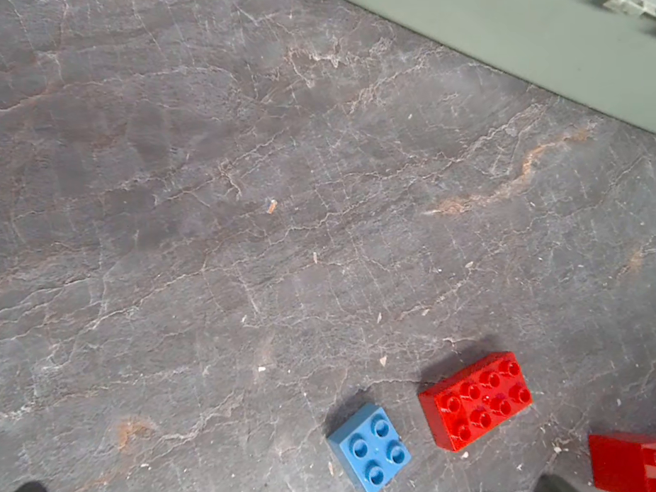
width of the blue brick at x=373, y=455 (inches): 1.3
